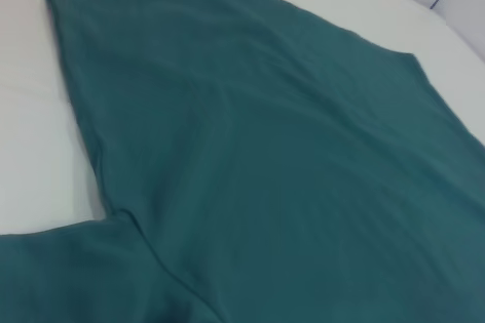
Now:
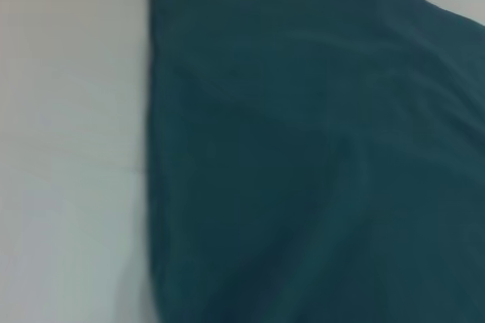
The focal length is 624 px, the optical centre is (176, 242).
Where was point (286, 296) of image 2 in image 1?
[190, 187]
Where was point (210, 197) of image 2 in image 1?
[122, 120]
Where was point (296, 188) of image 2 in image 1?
[183, 116]
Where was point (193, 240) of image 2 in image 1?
[116, 148]
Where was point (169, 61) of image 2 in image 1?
[68, 20]
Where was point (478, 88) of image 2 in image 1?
[301, 53]
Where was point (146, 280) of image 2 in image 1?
[88, 174]
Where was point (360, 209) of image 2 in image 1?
[230, 132]
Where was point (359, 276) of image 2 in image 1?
[237, 175]
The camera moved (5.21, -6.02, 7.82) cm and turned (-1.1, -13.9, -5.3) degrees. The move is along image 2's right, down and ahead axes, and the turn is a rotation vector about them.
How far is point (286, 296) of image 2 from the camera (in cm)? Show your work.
Match in image 1: (190, 187)
Lens distortion: small
With the camera's turn undone = (190, 187) rotated by (1.1, 13.9, 5.3) degrees = (351, 181)
Disparity in y = 181 − 296 = -115 px
Pixels from centre = 181 − 242 = -61 px
Depth = (focal length × move down − pixels from centre × move ahead) / disparity = (624 × (-6.02) − (-61) × 7.82) / (-115) = (-3756.48 − (-477.02)) / (-115) = -3279.46 / (-115) = 28.5 cm
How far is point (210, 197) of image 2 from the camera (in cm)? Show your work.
Match in image 1: (122, 120)
Lens distortion: small
With the camera's turn undone = (122, 120) rotated by (1.1, 13.9, 5.3) degrees = (287, 109)
Disparity in y = 109 − 197 = -88 px
Pixels from centre = 109 − 242 = -133 px
Depth = (focal length × move down − pixels from centre × move ahead) / disparity = (624 × (-6.02) − (-133) × 7.82) / (-88) = (-3756.48 − (-1040.06)) / (-88) = -2716.42 / (-88) = 30.9 cm
